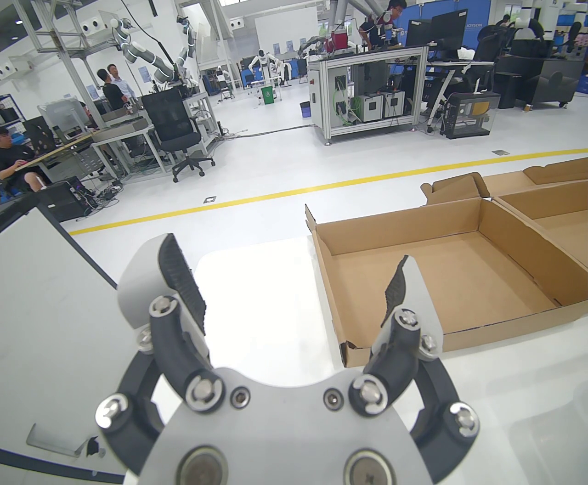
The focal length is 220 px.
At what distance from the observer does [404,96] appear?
107.04 inches

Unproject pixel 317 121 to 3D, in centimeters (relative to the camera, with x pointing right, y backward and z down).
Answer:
(43.8, -307.7, -176.3)

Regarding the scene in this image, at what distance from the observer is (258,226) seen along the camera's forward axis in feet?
6.059

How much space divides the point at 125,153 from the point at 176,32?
2.284 m

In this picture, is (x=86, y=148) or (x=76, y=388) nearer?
(x=76, y=388)

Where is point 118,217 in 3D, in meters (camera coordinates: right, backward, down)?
(-1.972, -2.503, -0.327)

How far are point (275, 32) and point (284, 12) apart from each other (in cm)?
44.8

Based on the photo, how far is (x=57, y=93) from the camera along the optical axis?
3437 millimetres

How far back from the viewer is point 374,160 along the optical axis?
2.382m

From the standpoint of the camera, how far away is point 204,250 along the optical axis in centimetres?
172.7

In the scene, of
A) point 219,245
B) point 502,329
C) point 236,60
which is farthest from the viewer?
point 236,60

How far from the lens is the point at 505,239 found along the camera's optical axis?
34.9cm

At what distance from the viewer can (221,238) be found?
1.814 m

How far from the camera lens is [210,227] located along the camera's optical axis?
1.964 meters

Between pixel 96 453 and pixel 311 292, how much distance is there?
417 millimetres

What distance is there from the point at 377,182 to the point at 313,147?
4.142ft

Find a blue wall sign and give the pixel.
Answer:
(479, 17)

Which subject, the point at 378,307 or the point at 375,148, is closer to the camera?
the point at 378,307
